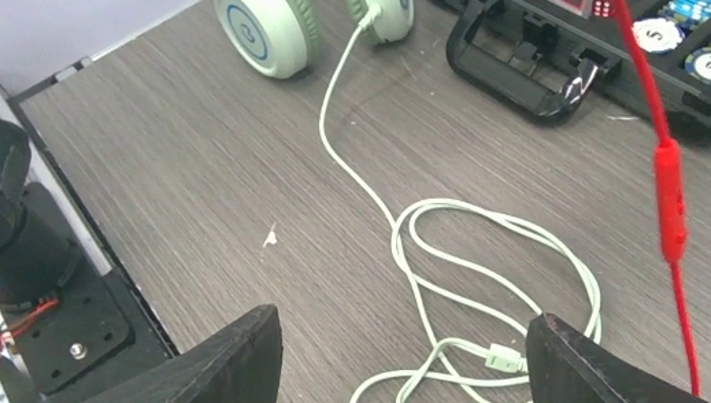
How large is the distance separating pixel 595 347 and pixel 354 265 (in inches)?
12.81

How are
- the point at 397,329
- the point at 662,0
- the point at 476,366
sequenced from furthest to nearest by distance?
the point at 662,0
the point at 397,329
the point at 476,366

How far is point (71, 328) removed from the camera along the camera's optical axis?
0.432 metres

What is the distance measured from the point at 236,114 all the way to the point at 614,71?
0.323 metres

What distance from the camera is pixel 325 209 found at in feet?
1.533

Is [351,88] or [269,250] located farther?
[351,88]

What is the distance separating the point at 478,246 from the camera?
417 mm

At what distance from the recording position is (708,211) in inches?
15.64

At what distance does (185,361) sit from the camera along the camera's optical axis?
4.27 inches

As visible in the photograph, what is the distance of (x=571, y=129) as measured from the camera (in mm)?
467

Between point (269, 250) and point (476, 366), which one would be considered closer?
point (476, 366)

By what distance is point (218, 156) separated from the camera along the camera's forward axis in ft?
1.722

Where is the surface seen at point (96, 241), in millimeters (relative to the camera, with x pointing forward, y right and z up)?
(495, -206, -34)

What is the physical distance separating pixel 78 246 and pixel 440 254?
28.5 centimetres

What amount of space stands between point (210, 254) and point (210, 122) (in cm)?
14.6

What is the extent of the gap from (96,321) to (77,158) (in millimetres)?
188

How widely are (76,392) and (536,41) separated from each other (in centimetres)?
43.2

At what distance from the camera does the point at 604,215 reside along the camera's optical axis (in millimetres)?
412

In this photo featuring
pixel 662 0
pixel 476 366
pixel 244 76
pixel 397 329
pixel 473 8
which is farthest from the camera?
pixel 244 76

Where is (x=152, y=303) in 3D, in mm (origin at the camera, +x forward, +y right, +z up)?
(445, -148, -76)

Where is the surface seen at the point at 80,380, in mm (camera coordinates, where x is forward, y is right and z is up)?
(412, -186, -122)

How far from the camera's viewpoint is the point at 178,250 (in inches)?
18.53

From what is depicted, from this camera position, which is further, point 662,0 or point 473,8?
point 473,8
